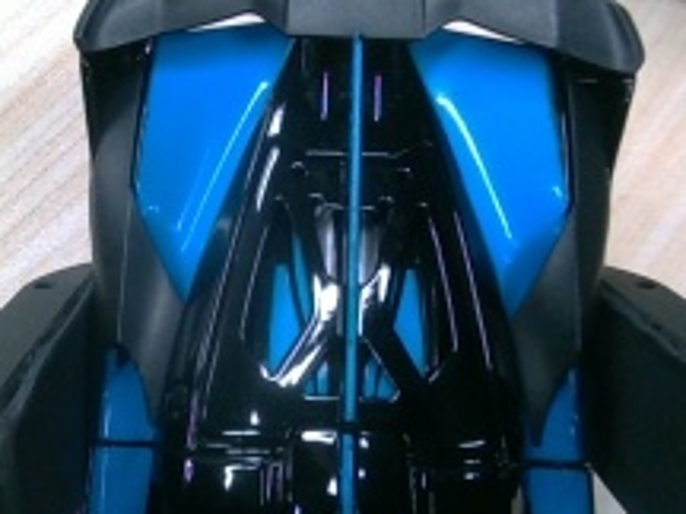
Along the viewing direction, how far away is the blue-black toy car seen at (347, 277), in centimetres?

7.8 centimetres

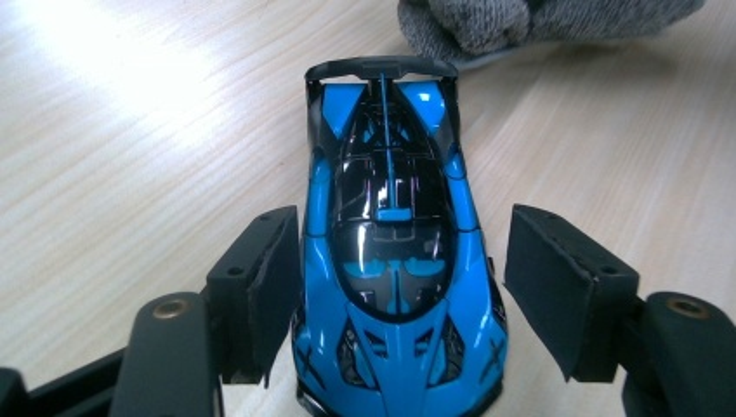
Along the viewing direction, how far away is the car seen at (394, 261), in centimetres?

12.7 centimetres

